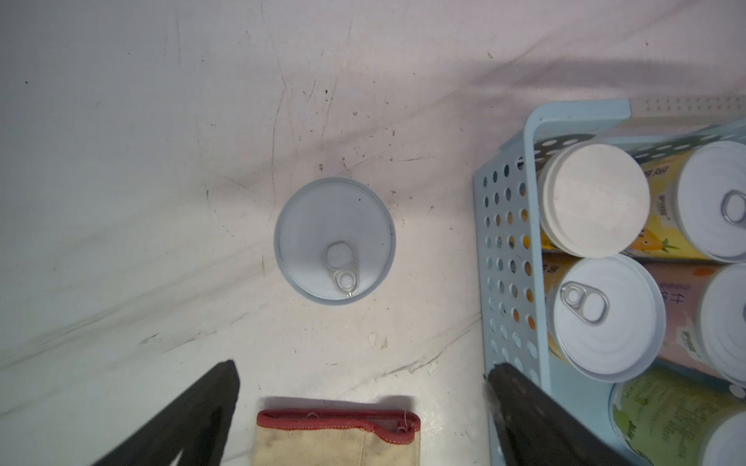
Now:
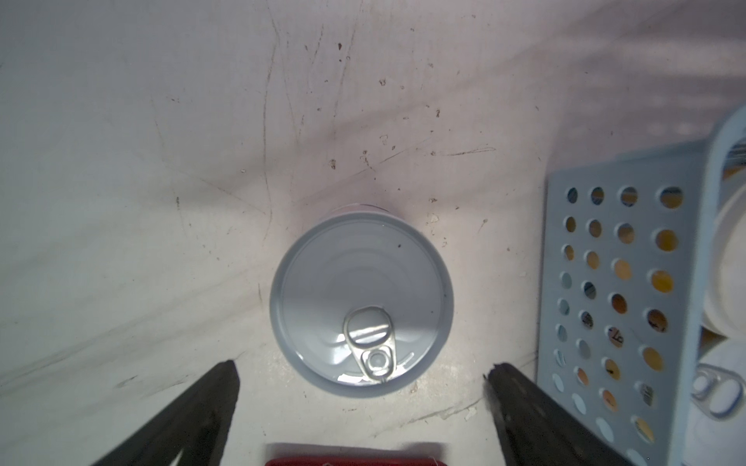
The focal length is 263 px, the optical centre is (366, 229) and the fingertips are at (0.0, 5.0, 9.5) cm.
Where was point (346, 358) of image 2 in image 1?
[325, 279]
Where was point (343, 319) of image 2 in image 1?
[322, 250]
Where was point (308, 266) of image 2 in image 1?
[300, 214]
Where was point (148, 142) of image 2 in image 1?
[190, 153]
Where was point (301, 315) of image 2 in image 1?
[294, 247]
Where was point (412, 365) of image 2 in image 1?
[370, 284]
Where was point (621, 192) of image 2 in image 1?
[503, 169]
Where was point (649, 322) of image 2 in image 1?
[524, 246]
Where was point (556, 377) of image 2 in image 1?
[492, 321]
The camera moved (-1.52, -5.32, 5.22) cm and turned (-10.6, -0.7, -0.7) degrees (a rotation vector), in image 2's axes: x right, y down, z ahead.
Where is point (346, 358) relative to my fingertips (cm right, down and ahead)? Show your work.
Match in image 1: (325, 279)
Lens distortion: small
With the camera's turn undone = (325, 279) rotated by (10.6, 0.7, 0.7) degrees = (329, 229)
Disparity in y = 229 − 358 = -129 px
Pixels from centre = 229 − 229 = 0 px
Depth = (focal length × move down − pixels from centre × move ahead) ÷ disparity = (263 × (-5.32) − 0 × 5.22) ÷ (-129) = (-1399.16 − 0) ÷ (-129) = -1399.16 ÷ (-129) = 10.8 cm
Right of the camera ≈ -0.9 cm
Down from the camera ≈ 5.0 cm
From the fingertips = (right, down, depth) − fingertips = (-0.9, 5.0, 10.8) − (0.0, 5.0, 9.5) = (-0.9, 0.0, 1.3) cm
Between the fingers? maybe
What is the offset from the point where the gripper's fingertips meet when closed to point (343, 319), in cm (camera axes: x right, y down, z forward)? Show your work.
Match in image 1: (322, 250)
Lens distortion: small
With the camera's turn undone = (322, 250) rotated by (10.6, 0.7, 0.7) degrees = (325, 201)
Disparity in y = 201 − 319 = -118 px
Pixels from centre = 201 − 229 = -28 px
Depth = (focal length × move down − pixels from centre × move ahead) ÷ disparity = (263 × (-5.32) − (-28) × 5.22) ÷ (-118) = (-1399.16 − (-146.16)) ÷ (-118) = -1253 ÷ (-118) = 10.6 cm
Right of the camera ≈ -1.0 cm
Down from the camera ≈ 3.4 cm
From the fingertips = (right, down, depth) − fingertips = (-1.0, 3.4, 10.6) − (0.0, 5.0, 9.5) = (-1.0, -1.6, 1.1) cm
Between the fingers? no
